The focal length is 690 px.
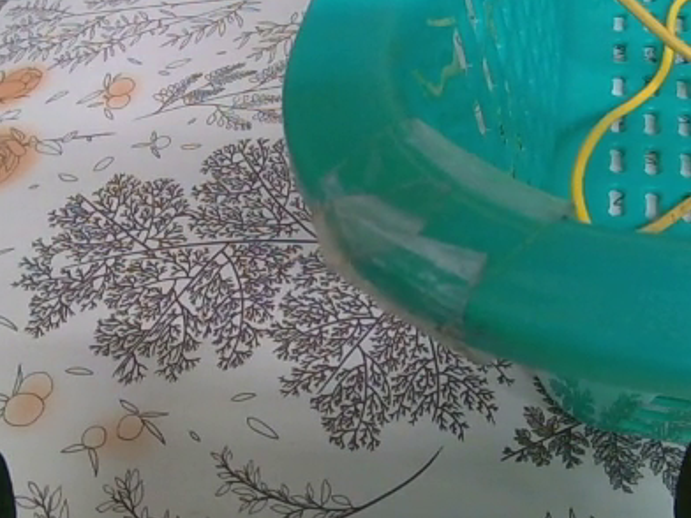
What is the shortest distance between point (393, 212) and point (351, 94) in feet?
0.05

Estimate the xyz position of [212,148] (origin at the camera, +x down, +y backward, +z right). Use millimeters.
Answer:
(-36, -219, -43)

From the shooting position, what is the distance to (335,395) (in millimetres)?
166

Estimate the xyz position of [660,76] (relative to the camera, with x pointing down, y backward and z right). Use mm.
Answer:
(-53, -199, 92)

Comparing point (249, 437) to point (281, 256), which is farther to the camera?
point (281, 256)

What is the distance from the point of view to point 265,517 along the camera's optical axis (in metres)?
0.15

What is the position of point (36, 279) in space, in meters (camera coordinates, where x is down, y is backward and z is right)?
(0.006, -0.198, -0.090)

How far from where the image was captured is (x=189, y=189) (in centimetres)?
21.0

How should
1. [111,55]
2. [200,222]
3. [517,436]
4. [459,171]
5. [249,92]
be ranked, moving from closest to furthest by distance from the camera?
1. [459,171]
2. [517,436]
3. [200,222]
4. [249,92]
5. [111,55]

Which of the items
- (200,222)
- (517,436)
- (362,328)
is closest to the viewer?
(517,436)

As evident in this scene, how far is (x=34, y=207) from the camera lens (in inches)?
8.46

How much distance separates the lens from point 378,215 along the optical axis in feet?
0.20

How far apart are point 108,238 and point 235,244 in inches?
1.58

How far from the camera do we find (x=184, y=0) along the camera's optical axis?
26.9 cm

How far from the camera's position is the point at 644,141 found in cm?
19.1

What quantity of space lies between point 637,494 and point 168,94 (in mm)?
187

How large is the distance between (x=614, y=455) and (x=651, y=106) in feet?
0.34

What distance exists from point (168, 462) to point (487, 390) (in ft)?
0.25

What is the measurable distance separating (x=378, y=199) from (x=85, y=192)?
0.580 ft

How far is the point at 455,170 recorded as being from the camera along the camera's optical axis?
0.207 feet

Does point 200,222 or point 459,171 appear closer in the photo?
point 459,171

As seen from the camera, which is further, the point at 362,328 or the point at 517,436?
the point at 362,328

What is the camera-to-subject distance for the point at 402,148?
0.213 ft
